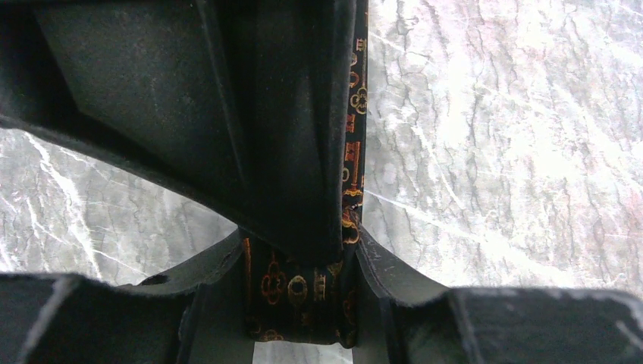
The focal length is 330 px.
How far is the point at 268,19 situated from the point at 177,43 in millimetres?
18

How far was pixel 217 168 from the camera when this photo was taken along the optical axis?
7.7 centimetres

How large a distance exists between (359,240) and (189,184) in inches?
2.26

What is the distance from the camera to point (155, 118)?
0.225ft

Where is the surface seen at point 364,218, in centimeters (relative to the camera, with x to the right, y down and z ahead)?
(2.1, 1.7, 15.7)

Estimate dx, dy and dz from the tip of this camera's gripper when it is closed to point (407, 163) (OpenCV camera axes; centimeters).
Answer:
(4.9, -2.8, 1.2)

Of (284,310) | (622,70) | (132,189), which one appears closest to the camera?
(284,310)

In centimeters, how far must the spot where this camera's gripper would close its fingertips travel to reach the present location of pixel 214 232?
4.4

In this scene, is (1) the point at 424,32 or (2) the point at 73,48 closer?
(2) the point at 73,48

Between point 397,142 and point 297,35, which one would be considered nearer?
point 297,35

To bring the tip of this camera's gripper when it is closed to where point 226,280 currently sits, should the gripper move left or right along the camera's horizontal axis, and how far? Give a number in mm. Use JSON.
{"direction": "left", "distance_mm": 17}

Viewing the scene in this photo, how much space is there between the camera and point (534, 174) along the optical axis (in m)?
0.16

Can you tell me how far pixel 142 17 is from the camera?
5.9 centimetres

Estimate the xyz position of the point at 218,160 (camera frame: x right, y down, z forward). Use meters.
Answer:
(-0.024, -0.005, 0.076)

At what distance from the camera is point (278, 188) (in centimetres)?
8.3

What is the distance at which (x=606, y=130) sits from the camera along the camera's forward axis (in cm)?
16.9

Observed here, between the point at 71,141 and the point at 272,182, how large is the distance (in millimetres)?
42

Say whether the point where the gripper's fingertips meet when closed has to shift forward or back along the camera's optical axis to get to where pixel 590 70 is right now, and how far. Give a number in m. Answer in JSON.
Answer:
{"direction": "forward", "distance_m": 0.023}

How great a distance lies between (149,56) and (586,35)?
216 millimetres

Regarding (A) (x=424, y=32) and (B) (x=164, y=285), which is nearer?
(B) (x=164, y=285)

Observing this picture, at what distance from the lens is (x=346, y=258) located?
108mm

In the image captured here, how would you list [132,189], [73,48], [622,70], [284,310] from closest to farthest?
1. [73,48]
2. [284,310]
3. [132,189]
4. [622,70]

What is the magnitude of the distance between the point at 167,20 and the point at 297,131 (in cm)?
3.3

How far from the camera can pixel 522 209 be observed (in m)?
0.16

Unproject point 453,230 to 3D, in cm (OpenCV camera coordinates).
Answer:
(6.5, 2.3, 15.9)

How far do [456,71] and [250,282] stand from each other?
144 millimetres

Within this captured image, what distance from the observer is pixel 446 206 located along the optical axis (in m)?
0.16
